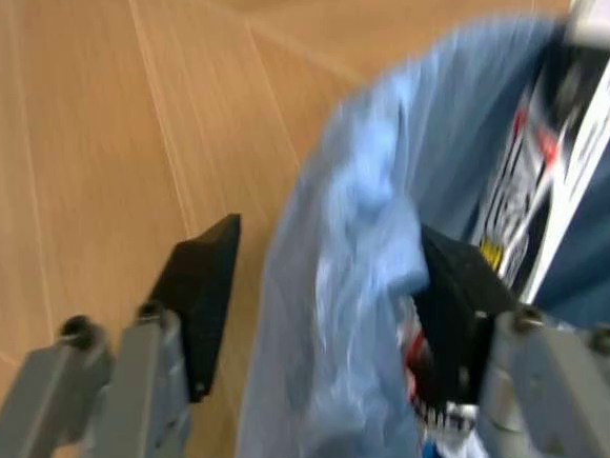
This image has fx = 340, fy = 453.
What is the Euclidean distance between the point at <58, 260> and the point at <21, 141>?
A) 27cm
B) 13cm
C) 54cm
B
What is the Euclidean distance between the point at <66, 154> and the point at <230, 88>?
A) 44cm
B) 21cm
B
What is the Euclidean distance between the point at <211, 44> and the point at <262, 5>?
A) 26cm
B) 10cm
C) 6cm
D) 16cm
B
Please tell me the depth of the point at <21, 141> as seen from the camera.
A) 26cm
B) 40cm
C) 60cm
D) 17cm
B
Which of the point at <66, 154> or the point at <262, 5> is the shorter distance from the camera?
A) the point at <262, 5>
B) the point at <66, 154>
B
